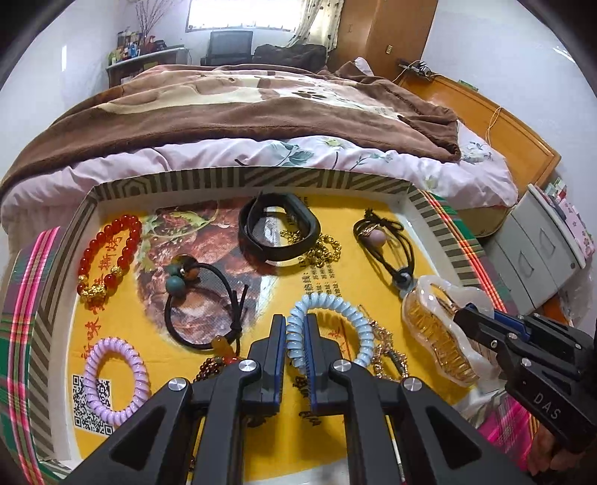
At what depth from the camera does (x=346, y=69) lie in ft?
4.145

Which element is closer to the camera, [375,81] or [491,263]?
[491,263]

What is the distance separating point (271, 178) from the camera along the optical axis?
192 millimetres

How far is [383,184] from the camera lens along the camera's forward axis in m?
0.217

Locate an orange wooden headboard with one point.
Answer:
[499,125]

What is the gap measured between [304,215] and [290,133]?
34.6 centimetres

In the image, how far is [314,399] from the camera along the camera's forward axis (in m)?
0.067

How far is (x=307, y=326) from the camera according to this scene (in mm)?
110

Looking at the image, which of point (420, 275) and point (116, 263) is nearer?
point (116, 263)

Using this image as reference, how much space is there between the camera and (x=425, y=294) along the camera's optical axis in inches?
5.07

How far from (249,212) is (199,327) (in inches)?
3.63

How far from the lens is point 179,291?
0.128 metres

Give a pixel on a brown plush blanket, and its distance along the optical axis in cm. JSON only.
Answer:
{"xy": [231, 111], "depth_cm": 45.9}

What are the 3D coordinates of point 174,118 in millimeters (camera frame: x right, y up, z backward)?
(-285, 334, -403)

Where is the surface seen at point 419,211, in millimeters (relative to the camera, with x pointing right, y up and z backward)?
(129, 52, -211)

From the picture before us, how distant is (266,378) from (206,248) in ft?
0.370

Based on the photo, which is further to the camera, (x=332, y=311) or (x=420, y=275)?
(x=420, y=275)

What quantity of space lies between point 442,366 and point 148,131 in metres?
0.581

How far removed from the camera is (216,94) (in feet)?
1.869
